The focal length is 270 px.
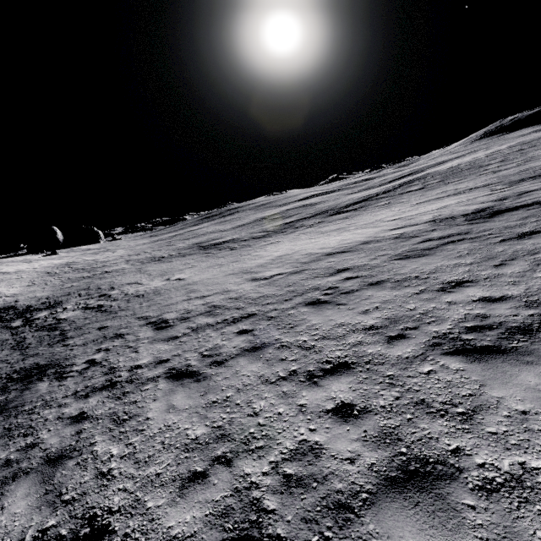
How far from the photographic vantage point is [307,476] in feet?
10.7

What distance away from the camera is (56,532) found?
3.55m

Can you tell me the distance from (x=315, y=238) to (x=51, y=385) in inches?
607

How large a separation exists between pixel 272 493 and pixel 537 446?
290 centimetres

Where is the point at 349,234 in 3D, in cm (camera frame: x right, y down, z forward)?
(491, -223, 1680)

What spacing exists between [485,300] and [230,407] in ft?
18.3

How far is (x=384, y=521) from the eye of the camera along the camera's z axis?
2.62m

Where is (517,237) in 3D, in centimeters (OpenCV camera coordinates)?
(770, -104, 842)

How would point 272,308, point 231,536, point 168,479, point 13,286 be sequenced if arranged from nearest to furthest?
point 231,536 → point 168,479 → point 272,308 → point 13,286

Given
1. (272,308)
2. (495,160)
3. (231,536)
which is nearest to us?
(231,536)

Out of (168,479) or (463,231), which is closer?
(168,479)

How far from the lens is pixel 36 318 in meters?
17.3

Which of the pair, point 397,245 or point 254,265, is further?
point 254,265

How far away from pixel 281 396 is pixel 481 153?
43.6m

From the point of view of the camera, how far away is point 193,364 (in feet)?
21.9

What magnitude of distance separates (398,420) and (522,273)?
5293 millimetres

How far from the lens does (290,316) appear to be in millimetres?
7688

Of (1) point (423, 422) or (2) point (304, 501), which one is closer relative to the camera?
(2) point (304, 501)

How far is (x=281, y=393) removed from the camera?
4.76m

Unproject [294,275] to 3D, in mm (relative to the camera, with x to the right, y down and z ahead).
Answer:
(1017, 232, 11414)

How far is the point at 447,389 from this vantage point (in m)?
3.84

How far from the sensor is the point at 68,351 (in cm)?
1051

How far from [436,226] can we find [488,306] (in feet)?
27.2
